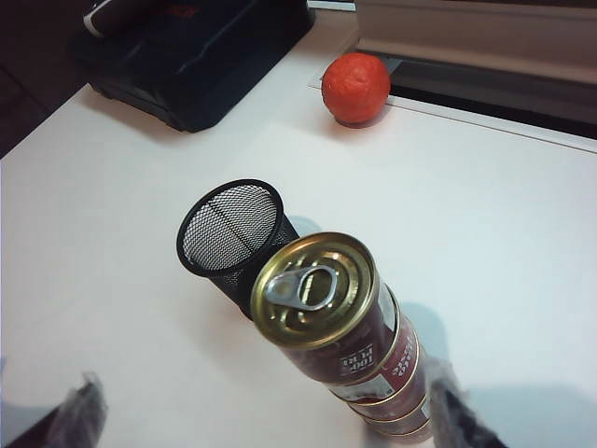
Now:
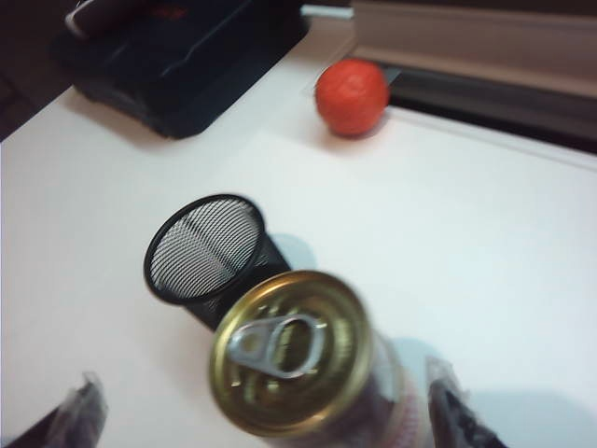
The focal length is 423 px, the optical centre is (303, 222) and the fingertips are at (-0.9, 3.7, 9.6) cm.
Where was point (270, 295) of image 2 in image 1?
[297, 253]
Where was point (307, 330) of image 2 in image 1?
[326, 276]
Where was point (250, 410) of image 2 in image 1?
[283, 334]
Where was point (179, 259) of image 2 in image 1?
[206, 239]
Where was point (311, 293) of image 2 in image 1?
[328, 250]
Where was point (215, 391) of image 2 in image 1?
[256, 323]
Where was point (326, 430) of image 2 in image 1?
[342, 342]
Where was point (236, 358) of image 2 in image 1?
[272, 299]
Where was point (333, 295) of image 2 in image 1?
[346, 250]
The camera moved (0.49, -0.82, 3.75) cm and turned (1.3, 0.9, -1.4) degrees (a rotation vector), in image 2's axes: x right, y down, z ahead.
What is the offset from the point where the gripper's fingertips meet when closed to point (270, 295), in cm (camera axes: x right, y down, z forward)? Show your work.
In image 1: (297, 253)
Lens distortion: small
Without the rotation = (297, 253) rotated by (-1.3, -0.9, 1.4) degrees = (289, 262)
Disparity in y = 262 - 295 = -33 px
Pixels from centre = 262 - 222 = 40 px
Depth = (focal length · move down - pixels from centre · move ahead) / disparity = (423 · (-0.82) - 40 · 3.75) / (-33) = (-346.86 - 150) / (-33) = -496.86 / (-33) = 15.1 cm
Right of the camera = (x - centre x) · depth / focal length = (270 - 303) · 15.1 / 423 = -1.2 cm
Down from the camera = (y - centre y) · depth / focal length = (295 - 222) · 15.1 / 423 = 2.6 cm
From the fingertips = (right, down, depth) - fingertips = (-1.2, 2.6, 15.1) - (-0.9, 3.7, 9.6) = (-0.3, -1.1, 5.5) cm
If I closed now, would that point be between the fingertips? no
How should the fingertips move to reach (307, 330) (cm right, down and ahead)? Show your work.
In image 1: (326, 276)
Lens distortion: small
Without the rotation = (326, 276) rotated by (-1.3, -0.9, 1.4) degrees = (318, 286)
Disparity in y = 286 - 330 = -44 px
Pixels from centre = 286 - 222 = 64 px
Depth = (focal length · move down - pixels from centre · move ahead) / disparity = (423 · (-0.82) - 64 · 3.75) / (-44) = (-346.86 - 240) / (-44) = -586.86 / (-44) = 13.3 cm
Right of the camera = (x - centre x) · depth / focal length = (307 - 303) · 13.3 / 423 = 0.1 cm
Down from the camera = (y - centre y) · depth / focal length = (330 - 222) · 13.3 / 423 = 3.4 cm
From the fingertips = (right, down, depth) - fingertips = (0.1, 3.4, 13.3) - (-0.9, 3.7, 9.6) = (1.0, -0.3, 3.7) cm
If I closed now, would that point be between the fingertips? no
